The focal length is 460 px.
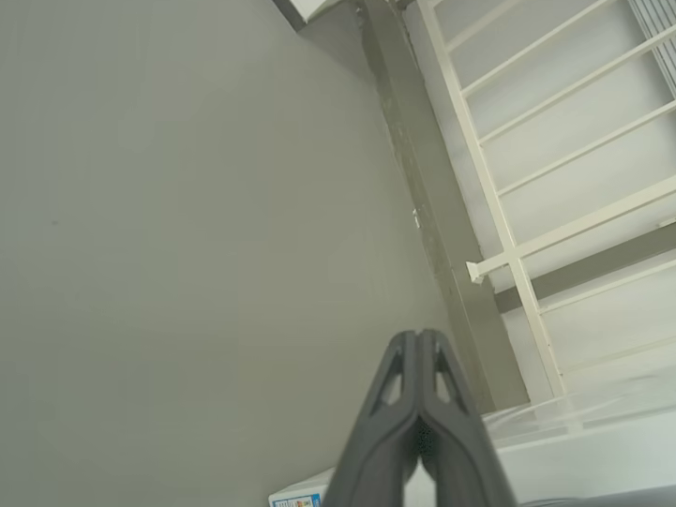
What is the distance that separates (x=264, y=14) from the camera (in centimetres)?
108.6

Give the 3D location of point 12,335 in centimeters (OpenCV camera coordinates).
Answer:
(-34.4, 8.9, 53.6)

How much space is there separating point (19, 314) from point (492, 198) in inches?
42.06

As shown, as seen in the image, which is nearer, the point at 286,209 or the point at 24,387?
the point at 24,387

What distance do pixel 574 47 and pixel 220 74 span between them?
858mm

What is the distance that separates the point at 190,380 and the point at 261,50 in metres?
0.71

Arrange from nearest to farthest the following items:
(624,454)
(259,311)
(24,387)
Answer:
(624,454) → (24,387) → (259,311)

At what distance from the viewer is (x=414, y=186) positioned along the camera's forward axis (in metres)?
1.27

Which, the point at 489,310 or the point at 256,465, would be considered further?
the point at 489,310

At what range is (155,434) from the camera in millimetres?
597

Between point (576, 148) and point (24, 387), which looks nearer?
point (24, 387)

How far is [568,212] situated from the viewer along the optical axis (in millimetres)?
1137

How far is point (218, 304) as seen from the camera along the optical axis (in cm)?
72.4

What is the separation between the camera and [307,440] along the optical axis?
2.467 ft

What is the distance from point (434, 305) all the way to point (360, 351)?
13.41 inches

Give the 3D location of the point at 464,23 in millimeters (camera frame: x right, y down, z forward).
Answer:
(369, -668, 1341)

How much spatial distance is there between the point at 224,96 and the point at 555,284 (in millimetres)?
891

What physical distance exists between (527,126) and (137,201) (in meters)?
0.98

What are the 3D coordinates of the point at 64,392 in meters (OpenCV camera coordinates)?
(-0.303, 0.157, 0.548)

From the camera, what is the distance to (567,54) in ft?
3.72

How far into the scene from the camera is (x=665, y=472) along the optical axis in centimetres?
30.7

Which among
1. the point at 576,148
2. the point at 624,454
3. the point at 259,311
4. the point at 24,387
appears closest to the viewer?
the point at 624,454

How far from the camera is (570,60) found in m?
1.13
